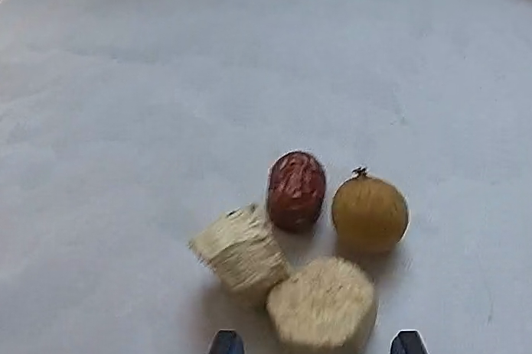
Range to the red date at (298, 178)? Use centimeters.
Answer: Approx. 15.0 cm.
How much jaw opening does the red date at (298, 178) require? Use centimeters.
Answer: Approx. 1.8 cm.
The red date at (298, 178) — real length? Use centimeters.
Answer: Approx. 2.7 cm.
